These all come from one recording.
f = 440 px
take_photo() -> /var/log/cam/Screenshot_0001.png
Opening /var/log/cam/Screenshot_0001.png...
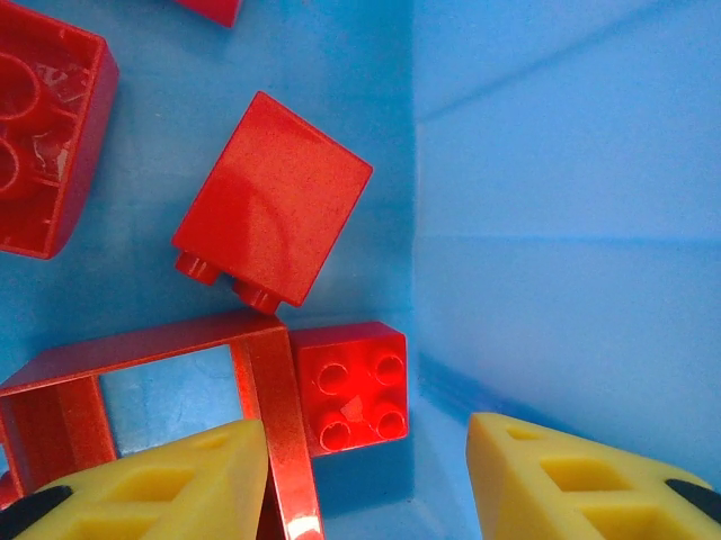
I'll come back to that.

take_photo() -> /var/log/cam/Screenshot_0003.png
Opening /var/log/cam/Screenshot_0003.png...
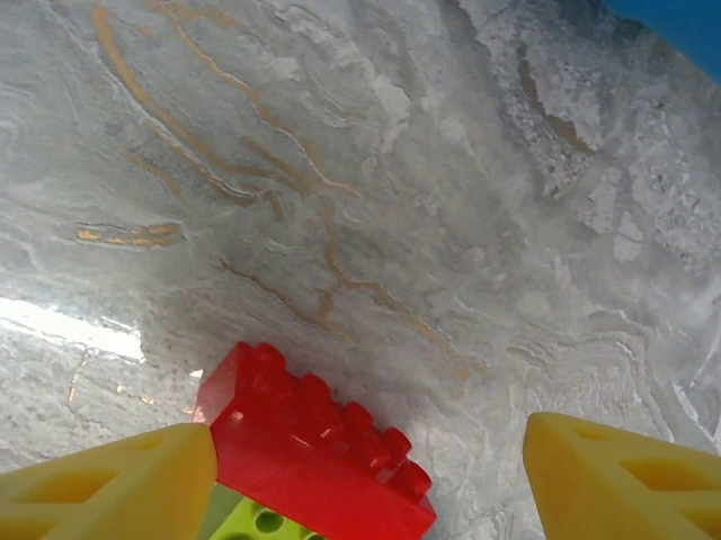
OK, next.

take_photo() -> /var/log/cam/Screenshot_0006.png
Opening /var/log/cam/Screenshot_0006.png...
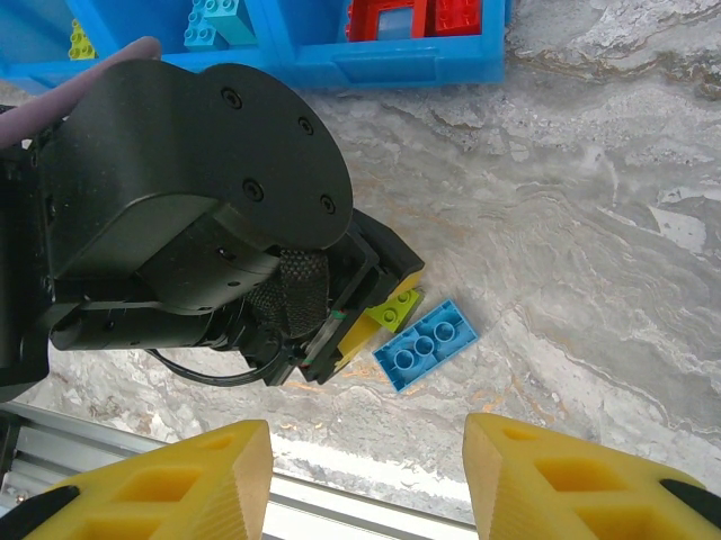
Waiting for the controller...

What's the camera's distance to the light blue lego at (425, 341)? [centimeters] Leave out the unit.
29.2
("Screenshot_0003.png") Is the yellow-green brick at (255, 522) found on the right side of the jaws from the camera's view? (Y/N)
N
